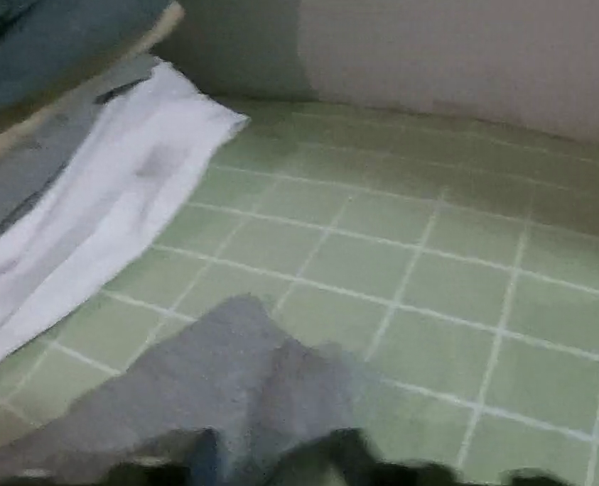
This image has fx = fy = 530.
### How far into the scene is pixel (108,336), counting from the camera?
Maybe 23 cm.

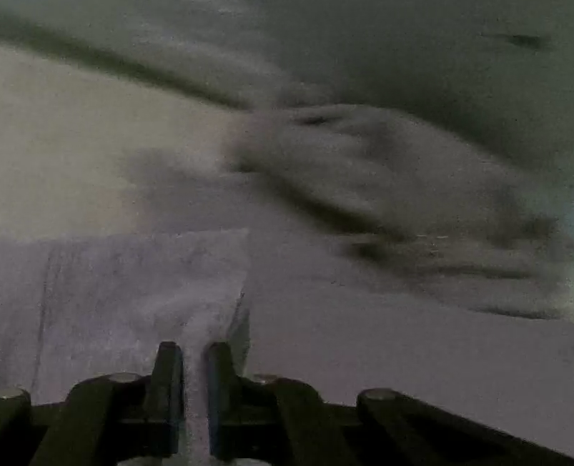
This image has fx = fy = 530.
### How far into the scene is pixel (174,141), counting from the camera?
Maybe 32 cm.

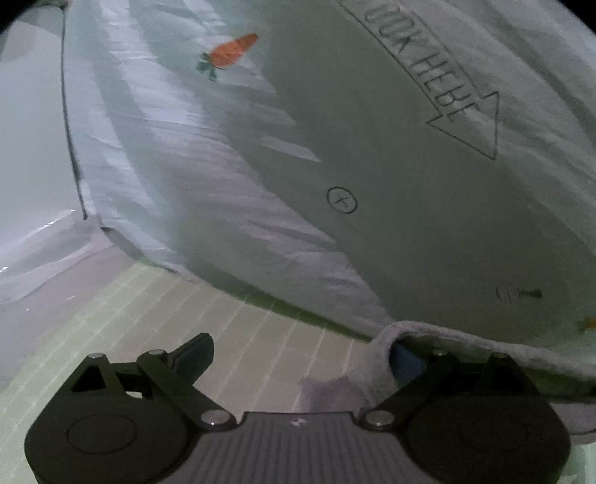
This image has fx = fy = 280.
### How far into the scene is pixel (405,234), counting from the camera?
Maybe 24 cm.

